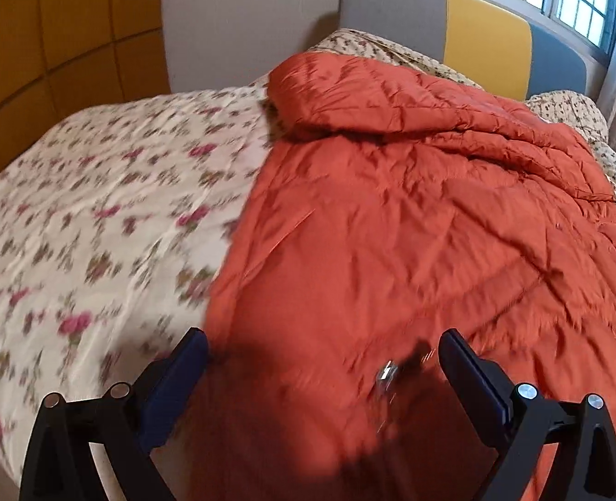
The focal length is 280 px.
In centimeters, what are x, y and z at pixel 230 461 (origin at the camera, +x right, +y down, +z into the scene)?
(-3.3, 8.5, 8.8)

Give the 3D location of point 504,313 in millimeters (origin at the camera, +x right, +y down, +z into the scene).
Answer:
(99, 32, 117)

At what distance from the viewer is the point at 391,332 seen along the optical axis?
0.11m

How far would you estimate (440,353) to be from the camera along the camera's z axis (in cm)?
9.8

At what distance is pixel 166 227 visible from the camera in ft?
0.61

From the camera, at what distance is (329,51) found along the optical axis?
742 mm

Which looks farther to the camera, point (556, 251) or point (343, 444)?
point (556, 251)

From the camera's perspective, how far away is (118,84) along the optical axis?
0.91 meters

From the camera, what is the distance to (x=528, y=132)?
227 mm

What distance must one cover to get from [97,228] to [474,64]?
3.731 feet

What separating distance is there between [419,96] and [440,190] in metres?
0.12

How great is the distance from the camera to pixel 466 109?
0.708 ft

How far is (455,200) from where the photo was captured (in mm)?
167

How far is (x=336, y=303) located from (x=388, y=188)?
0.298ft

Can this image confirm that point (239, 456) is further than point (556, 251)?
No

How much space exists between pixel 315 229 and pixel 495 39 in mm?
1140

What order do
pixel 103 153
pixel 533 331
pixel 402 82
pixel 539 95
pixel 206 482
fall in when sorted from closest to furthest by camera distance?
1. pixel 206 482
2. pixel 533 331
3. pixel 402 82
4. pixel 103 153
5. pixel 539 95
